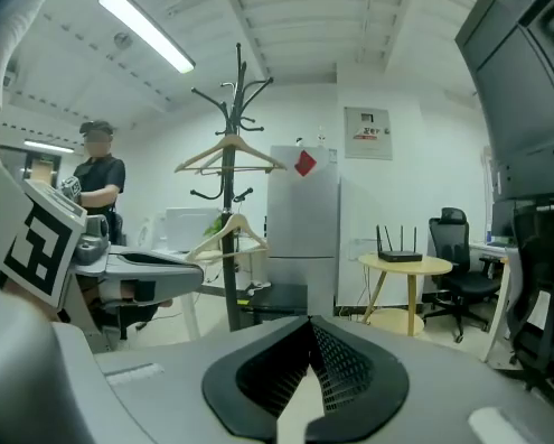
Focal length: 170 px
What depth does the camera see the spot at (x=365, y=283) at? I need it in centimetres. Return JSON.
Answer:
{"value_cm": 136.9}
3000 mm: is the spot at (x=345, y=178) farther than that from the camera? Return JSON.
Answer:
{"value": false}
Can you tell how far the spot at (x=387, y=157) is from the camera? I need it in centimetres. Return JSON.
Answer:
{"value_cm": 132.9}
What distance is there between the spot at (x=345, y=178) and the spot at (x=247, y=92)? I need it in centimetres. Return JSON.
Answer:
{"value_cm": 175.9}
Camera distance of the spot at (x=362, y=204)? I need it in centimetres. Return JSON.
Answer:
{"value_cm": 140.0}
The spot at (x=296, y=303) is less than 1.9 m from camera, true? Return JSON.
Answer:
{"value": true}
